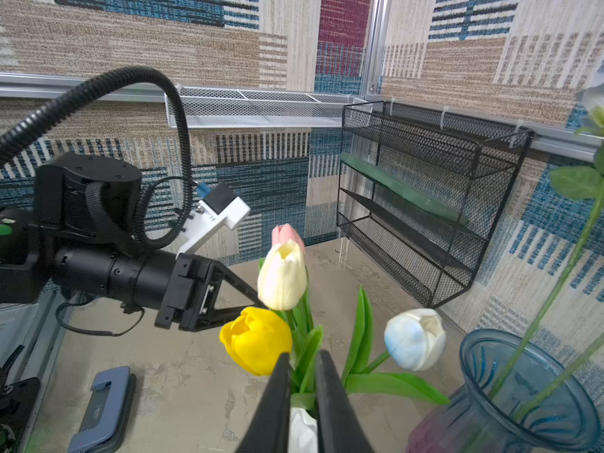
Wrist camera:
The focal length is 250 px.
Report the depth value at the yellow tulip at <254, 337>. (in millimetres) 139
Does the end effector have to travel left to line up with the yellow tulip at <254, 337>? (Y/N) Y
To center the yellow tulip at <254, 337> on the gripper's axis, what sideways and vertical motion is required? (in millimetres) left: 28 / down: 26
